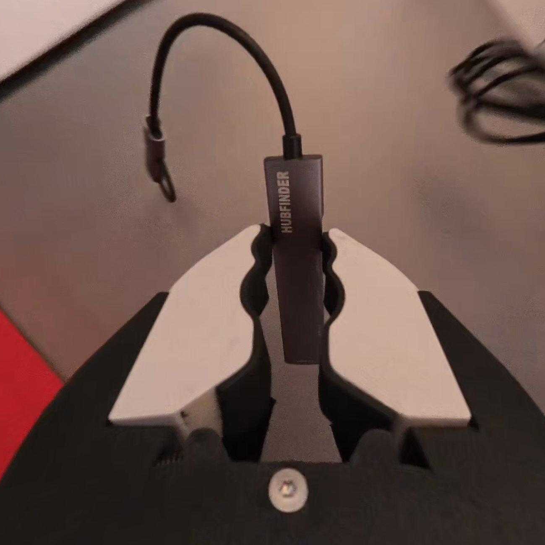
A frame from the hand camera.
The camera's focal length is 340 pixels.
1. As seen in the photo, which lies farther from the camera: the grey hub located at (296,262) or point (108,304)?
Of the grey hub located at (296,262) and point (108,304), the more remote from the camera is point (108,304).
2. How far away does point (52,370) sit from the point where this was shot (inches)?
Seen from the camera, point (52,370) lies at a depth of 9.7 in.
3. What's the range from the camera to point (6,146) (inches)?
The z-distance from the camera to point (6,146) is 10.1 in.
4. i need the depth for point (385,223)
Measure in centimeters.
Point (385,223) has a depth from the camera of 26.0 cm.
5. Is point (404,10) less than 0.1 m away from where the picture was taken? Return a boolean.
false
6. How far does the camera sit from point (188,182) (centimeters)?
The camera is separated from point (188,182) by 25.9 cm.
